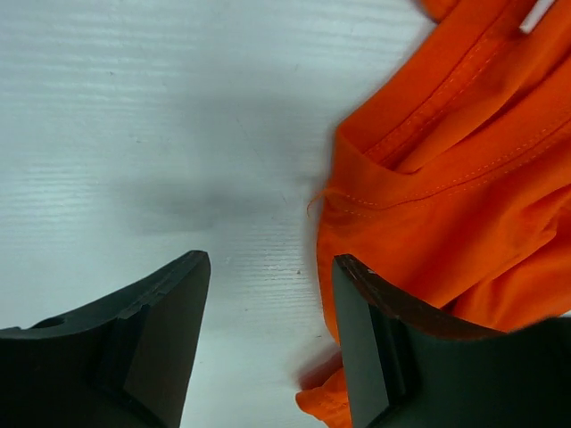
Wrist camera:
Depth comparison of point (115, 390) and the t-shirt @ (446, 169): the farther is the t-shirt @ (446, 169).
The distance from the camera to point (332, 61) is 139 millimeters.
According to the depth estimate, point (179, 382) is 109 millimeters from the camera.
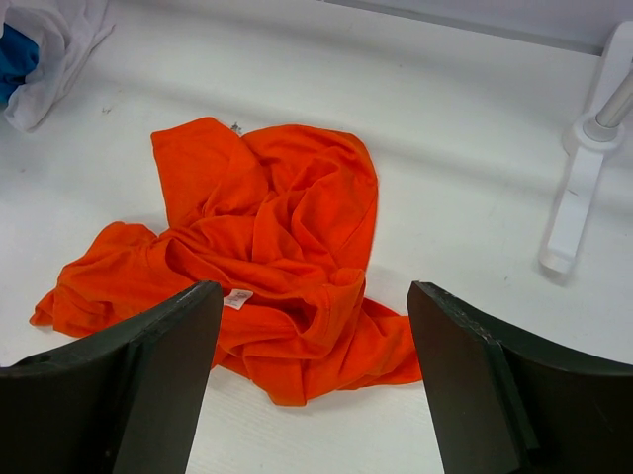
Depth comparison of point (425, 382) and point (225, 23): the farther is point (225, 23).
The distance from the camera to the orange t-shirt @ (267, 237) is 411 millimeters.
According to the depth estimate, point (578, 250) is 424 millimeters from the camera.
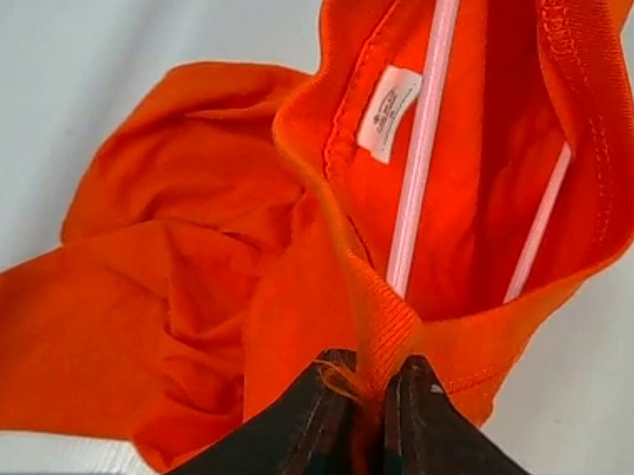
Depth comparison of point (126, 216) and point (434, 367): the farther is point (126, 216).
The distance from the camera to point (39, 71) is 491 millimeters.
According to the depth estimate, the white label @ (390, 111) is 178 millimeters from the camera.
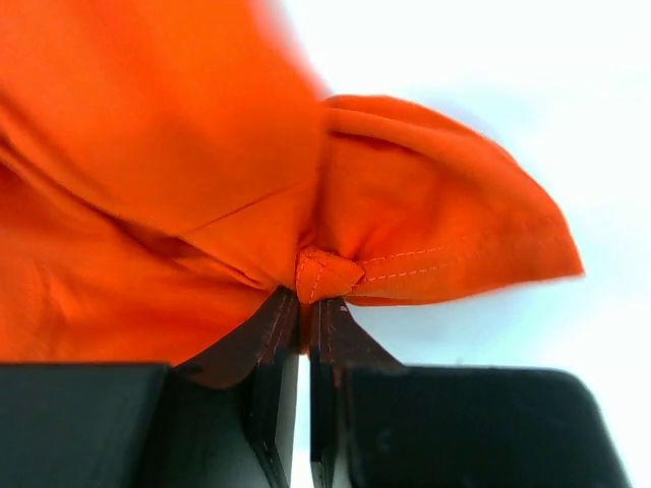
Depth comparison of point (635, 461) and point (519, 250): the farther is point (635, 461).
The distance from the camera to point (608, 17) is 121 millimeters.
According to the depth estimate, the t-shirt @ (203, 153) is 128 millimeters from the camera.
